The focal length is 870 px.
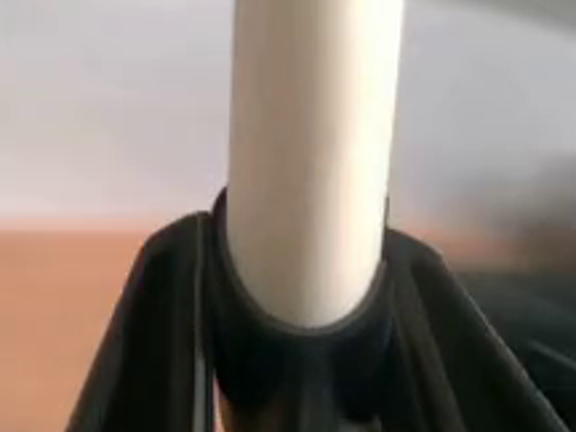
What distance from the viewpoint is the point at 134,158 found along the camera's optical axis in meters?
0.78

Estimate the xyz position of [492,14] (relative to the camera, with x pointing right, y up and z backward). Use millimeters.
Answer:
(193, 193, -870)

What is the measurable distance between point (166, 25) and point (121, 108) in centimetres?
8.1

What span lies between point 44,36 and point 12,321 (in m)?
0.21

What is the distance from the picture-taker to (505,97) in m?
1.00

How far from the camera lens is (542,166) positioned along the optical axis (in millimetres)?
1166

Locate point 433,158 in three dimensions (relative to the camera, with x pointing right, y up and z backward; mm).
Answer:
(163, 64, -1023)

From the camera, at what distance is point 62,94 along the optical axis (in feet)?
2.25

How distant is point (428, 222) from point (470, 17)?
0.33 meters

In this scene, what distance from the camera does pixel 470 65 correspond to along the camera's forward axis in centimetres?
92.3

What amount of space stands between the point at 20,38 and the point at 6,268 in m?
0.18

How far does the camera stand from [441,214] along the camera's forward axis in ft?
3.70

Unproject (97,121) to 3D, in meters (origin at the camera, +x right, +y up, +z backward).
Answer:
(-0.162, 0.079, -0.724)

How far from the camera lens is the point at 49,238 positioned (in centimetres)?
72.9

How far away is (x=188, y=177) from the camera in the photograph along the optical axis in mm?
828

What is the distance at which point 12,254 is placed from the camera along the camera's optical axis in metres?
0.69
